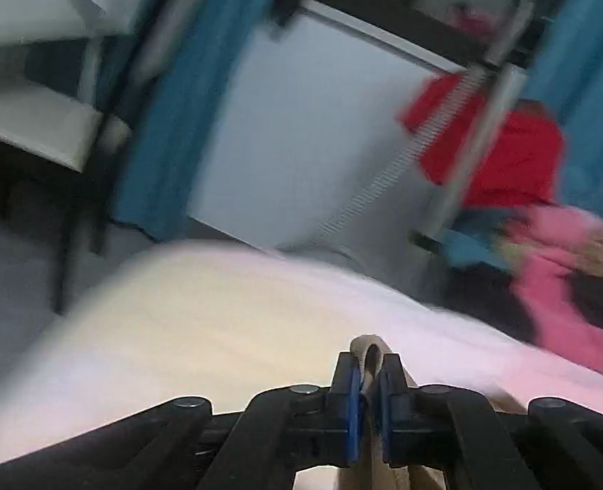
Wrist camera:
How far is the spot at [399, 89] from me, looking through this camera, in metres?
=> 1.44
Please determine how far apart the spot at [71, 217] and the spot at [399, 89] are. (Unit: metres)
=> 0.94
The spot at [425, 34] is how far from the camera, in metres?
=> 1.44
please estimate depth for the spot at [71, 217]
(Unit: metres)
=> 1.07
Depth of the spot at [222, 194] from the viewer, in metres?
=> 1.64
